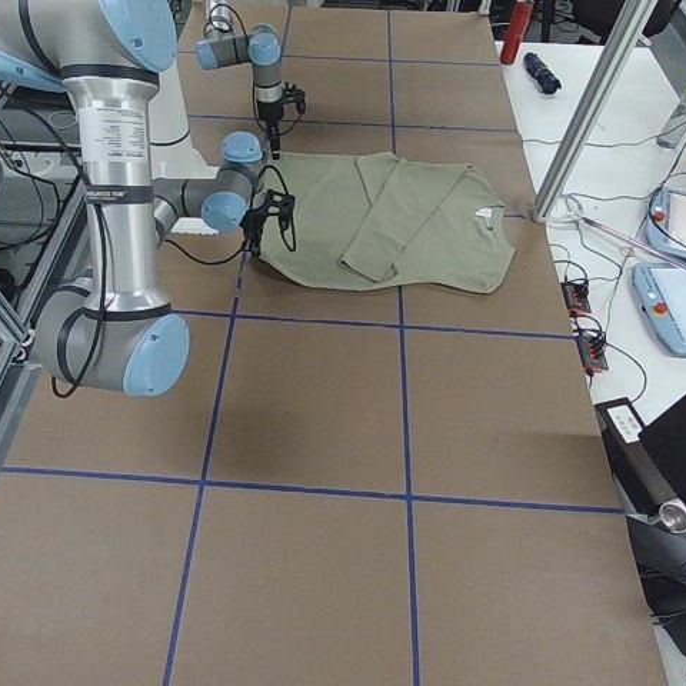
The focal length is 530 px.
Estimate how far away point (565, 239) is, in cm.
155.9
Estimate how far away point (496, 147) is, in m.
1.63
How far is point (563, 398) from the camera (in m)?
1.13
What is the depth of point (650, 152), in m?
1.80
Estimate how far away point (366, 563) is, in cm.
93.9
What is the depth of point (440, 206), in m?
1.48
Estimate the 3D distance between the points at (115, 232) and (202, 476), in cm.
54.5
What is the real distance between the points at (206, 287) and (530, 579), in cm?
92.1
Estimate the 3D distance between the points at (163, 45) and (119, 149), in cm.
13.6
